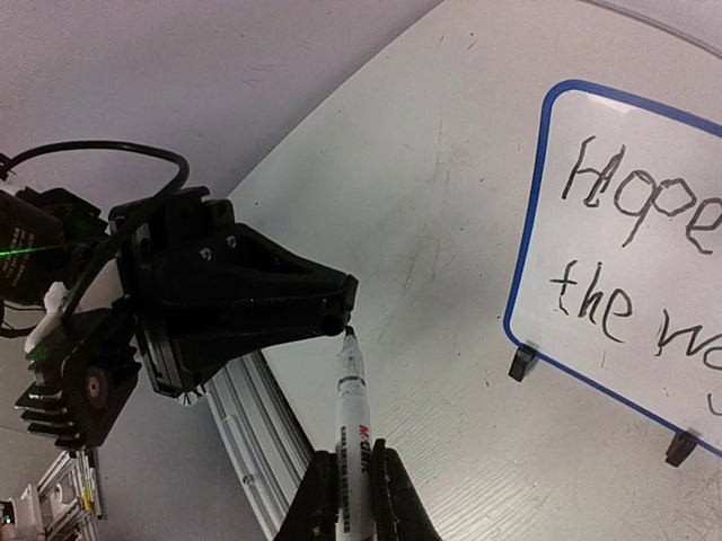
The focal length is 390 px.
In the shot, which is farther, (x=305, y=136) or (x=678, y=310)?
(x=305, y=136)

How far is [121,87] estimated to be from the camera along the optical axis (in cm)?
44.7

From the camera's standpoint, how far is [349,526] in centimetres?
7.1

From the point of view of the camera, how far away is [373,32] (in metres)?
0.584

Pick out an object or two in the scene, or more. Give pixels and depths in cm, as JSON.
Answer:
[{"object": "whiteboard", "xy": [677, 282], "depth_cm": 17.4}, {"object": "white marker", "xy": [353, 396], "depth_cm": 10.7}, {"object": "cap", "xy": [331, 325], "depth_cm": 16.2}]

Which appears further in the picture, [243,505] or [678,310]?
[243,505]

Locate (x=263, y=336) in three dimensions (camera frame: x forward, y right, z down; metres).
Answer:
(0.163, -0.039, 0.028)

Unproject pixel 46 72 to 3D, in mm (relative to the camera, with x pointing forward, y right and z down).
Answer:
(369, -419, -273)

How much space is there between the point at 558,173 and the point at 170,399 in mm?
559

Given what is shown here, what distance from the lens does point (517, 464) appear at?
281 millimetres

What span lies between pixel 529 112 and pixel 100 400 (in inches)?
19.13

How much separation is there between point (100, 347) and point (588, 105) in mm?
250

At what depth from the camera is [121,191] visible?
0.546 m

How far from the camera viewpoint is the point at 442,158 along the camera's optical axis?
446 millimetres

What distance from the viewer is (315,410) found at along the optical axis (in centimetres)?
39.6

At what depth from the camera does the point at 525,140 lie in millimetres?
399

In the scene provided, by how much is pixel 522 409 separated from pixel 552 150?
216 mm

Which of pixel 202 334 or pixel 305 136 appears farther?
pixel 305 136
